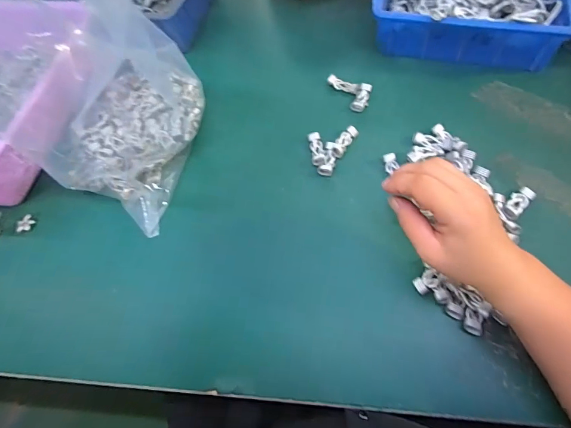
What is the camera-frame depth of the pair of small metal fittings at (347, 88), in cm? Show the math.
Edge pixels: (326, 81), (371, 92)
Real size parallel to the image plane ~ 6.2 cm
Size in the image = sqrt((371 - 326)**2 + (92 - 81)**2) = 46 px
Focal length ~ 340 px
Distance from the camera = focal length * real size / size in the image = 340 * 6.2 / 46 = 45.8 cm
